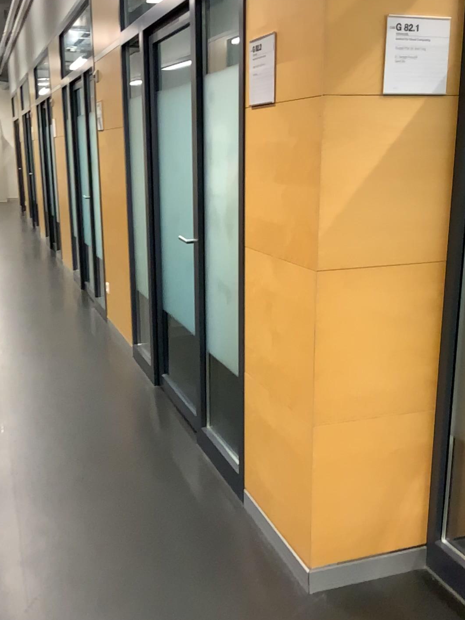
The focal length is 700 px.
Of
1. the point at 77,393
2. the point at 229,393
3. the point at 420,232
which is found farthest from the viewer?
the point at 77,393

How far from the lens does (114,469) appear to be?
3.19 m

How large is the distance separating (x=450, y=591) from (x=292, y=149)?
4.93ft

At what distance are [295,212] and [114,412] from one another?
2119 millimetres

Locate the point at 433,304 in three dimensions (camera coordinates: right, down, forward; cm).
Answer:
(64, -2, 225)

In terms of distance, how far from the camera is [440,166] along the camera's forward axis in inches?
84.4

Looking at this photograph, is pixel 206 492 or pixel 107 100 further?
pixel 107 100

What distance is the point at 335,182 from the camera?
2061mm

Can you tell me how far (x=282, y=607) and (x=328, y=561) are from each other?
220 millimetres

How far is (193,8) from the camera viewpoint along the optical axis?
3110 mm

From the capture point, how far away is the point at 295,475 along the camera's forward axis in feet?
7.40

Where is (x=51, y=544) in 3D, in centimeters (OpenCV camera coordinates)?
(-68, 88, 257)

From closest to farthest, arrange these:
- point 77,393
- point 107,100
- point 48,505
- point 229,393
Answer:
point 48,505, point 229,393, point 77,393, point 107,100

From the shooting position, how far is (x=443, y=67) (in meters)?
2.07

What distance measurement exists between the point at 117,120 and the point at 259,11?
2.54 metres

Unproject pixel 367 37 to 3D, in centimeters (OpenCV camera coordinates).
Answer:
(38, -76, 199)

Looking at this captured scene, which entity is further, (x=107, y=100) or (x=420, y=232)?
(x=107, y=100)

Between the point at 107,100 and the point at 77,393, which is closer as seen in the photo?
the point at 77,393

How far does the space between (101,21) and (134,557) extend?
3574 millimetres

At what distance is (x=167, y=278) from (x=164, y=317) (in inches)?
10.4

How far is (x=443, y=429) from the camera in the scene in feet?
7.69

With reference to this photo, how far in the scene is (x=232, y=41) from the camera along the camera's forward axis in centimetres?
287

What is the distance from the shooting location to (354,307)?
217 centimetres
